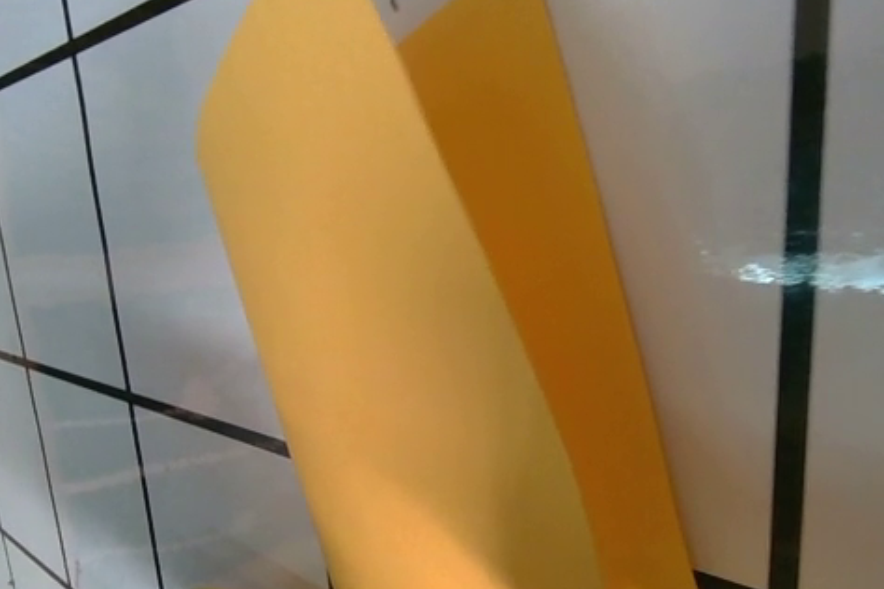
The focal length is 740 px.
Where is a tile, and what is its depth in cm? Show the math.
Position in the image: (30, 118)
Endpoints: (24, 80), (76, 372)
Size in the image = √((76 - 24)² + (372 - 80)²) = 297 px
Actual size ≈ 9.5 cm
Distance = focal length × actual size / size in the image = 740 × 9.5 / 297 = 23.7 cm
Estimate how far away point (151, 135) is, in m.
0.181
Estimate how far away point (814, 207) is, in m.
0.081
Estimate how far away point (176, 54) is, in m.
0.165
